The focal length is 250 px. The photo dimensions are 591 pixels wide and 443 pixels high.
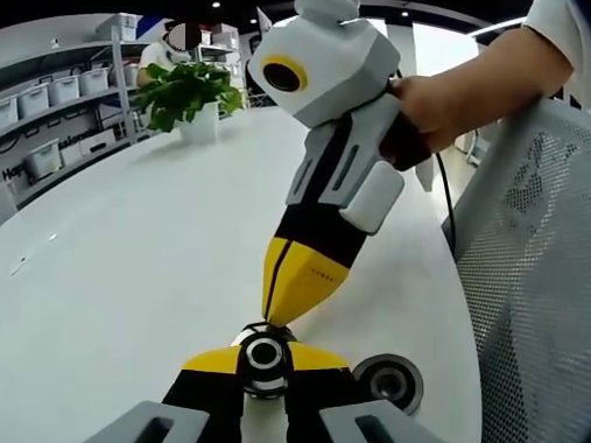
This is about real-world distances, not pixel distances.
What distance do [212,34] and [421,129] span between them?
477.8 centimetres

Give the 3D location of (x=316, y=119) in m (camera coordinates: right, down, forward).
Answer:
(0.015, -0.067, 0.152)

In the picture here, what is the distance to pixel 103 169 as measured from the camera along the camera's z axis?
0.651 m

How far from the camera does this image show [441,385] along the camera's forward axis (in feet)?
0.349

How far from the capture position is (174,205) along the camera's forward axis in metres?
0.332

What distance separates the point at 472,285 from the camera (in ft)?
0.591

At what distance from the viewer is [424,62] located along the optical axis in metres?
4.075

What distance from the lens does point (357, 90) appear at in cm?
11.2

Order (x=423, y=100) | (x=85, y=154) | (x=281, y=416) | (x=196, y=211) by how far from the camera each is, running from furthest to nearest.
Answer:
(x=85, y=154) → (x=196, y=211) → (x=423, y=100) → (x=281, y=416)

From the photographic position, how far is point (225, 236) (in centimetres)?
25.6

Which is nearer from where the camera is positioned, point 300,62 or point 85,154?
point 300,62

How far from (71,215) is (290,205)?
491 mm

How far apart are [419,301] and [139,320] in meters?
0.221

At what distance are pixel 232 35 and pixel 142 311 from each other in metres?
4.778

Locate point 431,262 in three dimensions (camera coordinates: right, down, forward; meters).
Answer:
(0.128, 0.036, 0.203)

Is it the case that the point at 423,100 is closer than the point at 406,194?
Yes

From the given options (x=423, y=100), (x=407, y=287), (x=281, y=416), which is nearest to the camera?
(x=281, y=416)

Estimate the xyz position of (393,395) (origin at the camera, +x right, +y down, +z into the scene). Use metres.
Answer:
(0.051, 0.084, 0.093)

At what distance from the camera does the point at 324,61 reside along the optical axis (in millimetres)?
103

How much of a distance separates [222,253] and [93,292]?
144 millimetres

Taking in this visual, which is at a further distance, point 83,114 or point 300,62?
point 83,114

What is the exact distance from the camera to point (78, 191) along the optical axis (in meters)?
0.483

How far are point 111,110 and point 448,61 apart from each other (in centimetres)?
620.6
